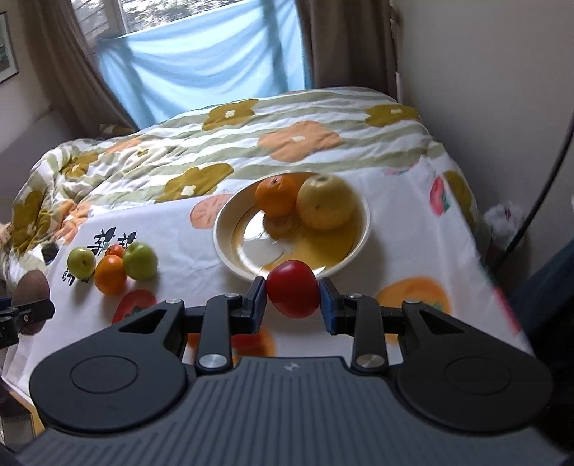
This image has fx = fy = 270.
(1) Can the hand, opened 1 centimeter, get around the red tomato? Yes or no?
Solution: No.
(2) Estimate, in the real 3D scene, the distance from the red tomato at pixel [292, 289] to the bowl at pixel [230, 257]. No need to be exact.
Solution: The distance is about 20 centimeters.
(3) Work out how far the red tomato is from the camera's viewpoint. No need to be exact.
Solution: Somewhere near 13 centimeters.
